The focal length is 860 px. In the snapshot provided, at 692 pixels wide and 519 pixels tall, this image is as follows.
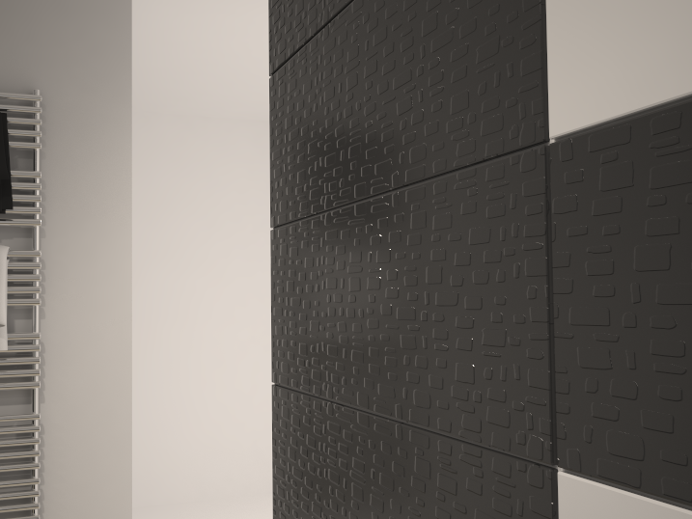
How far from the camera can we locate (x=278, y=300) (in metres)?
1.52

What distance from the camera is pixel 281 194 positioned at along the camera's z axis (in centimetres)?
150

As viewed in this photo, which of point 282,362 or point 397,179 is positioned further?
point 282,362

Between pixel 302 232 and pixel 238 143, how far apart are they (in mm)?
4566

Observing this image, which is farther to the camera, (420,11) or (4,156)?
(4,156)

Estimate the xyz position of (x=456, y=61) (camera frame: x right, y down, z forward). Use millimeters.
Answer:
(116, -207, 890)

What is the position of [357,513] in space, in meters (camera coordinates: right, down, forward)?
(0.02, 0.34, 1.15)

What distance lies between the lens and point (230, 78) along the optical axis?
481 centimetres

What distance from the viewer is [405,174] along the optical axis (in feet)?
3.32

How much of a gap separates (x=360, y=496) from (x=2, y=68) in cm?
192

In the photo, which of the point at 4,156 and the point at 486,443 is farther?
the point at 4,156

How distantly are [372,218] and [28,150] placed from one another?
1.74 m

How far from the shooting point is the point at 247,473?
5.75 metres

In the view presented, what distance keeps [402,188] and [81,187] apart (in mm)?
1778

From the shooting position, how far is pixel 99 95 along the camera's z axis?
262 centimetres

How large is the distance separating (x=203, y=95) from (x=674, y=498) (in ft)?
16.0

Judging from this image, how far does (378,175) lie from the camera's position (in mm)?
1088

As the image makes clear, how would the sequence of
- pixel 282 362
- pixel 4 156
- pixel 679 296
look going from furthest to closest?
pixel 4 156, pixel 282 362, pixel 679 296

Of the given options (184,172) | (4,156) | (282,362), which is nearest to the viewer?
(282,362)

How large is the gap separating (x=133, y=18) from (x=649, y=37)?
3513 millimetres

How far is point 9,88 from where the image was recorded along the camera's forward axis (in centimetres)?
253

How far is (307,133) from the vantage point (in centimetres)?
137

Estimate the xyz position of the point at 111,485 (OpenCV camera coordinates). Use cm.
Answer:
(-69, 67, 257)
